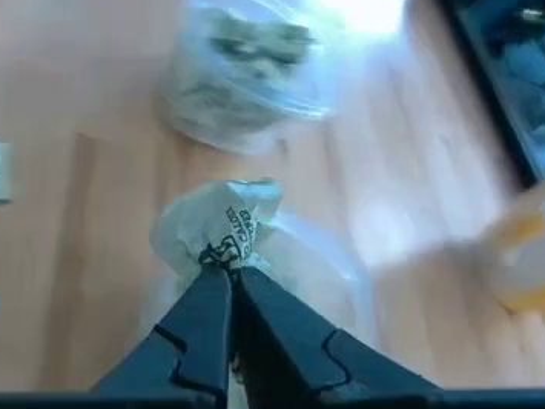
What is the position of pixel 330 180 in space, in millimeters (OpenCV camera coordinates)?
(36, -15, 331)

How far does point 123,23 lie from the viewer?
0.286m

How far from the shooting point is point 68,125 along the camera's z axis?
0.746 ft

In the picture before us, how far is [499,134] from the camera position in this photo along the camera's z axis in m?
0.532

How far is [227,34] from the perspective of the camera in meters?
0.247

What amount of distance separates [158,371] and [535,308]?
36.2 cm

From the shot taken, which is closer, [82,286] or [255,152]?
[82,286]

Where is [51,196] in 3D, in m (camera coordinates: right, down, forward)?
(-0.095, -0.004, 0.204)

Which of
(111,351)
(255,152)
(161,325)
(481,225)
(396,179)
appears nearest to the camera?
(161,325)

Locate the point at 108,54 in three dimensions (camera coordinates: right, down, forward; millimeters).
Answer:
(-90, -83, 266)

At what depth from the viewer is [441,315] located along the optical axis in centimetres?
32.9

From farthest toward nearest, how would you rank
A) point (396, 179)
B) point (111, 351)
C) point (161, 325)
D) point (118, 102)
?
point (396, 179), point (118, 102), point (111, 351), point (161, 325)

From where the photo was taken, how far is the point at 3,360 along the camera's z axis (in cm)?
16.2

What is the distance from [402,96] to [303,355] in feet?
1.371

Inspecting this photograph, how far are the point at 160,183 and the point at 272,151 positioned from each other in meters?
0.088

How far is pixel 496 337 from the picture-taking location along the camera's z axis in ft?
1.160

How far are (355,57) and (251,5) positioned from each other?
183 mm

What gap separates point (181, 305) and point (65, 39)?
0.221 m

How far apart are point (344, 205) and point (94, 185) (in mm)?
164

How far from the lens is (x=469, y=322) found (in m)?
0.343

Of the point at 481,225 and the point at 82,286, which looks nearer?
the point at 82,286

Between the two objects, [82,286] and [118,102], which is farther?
[118,102]

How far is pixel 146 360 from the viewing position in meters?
0.064
